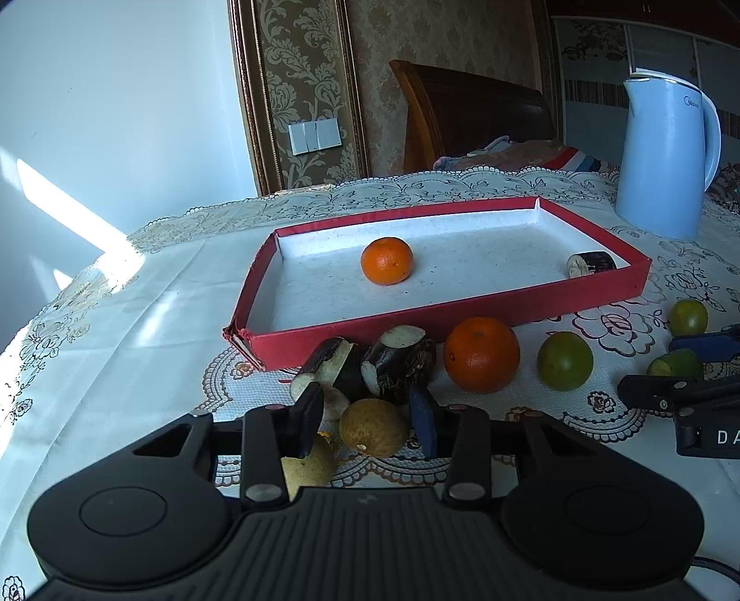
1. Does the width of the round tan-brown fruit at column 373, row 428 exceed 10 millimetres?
yes
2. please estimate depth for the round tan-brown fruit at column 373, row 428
137 millimetres
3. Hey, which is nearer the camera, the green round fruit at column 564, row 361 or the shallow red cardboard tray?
the green round fruit
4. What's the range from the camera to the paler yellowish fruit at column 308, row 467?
126 millimetres
